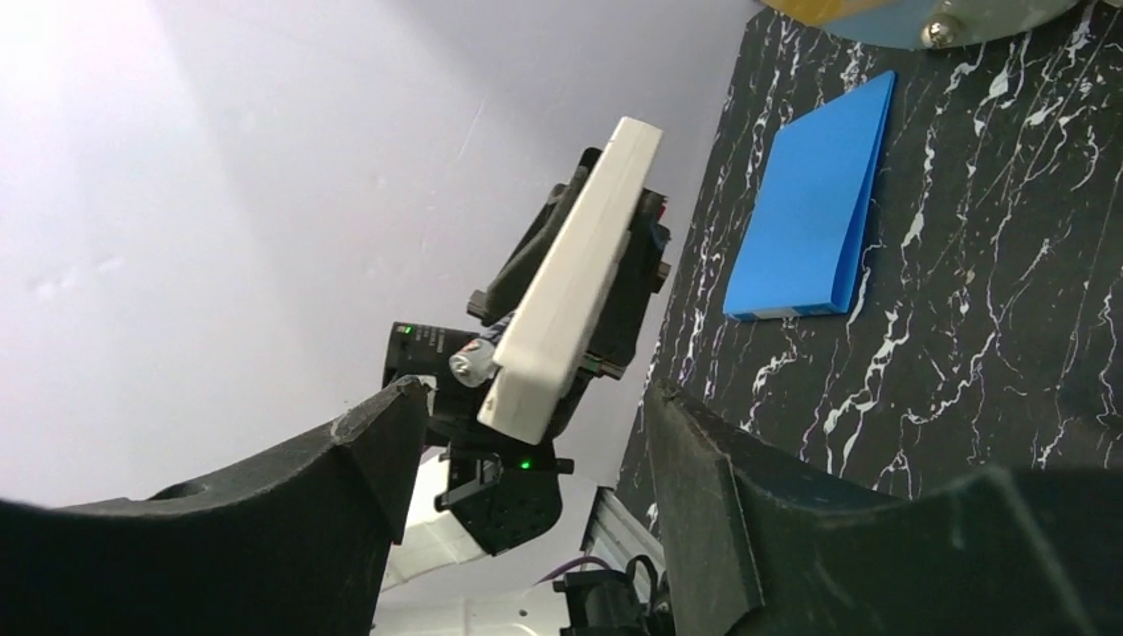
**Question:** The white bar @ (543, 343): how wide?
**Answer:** 20 millimeters

